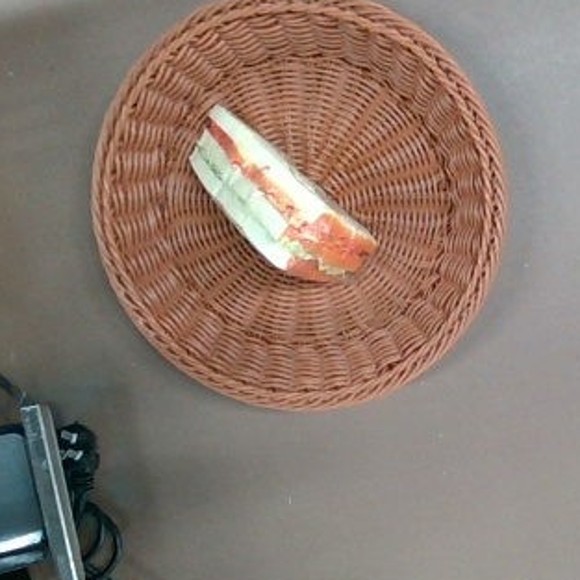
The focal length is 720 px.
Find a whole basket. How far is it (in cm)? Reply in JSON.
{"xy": [360, 99], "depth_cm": 52.8}
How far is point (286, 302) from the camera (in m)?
0.568
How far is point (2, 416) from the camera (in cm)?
59.8
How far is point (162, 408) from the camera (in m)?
0.598
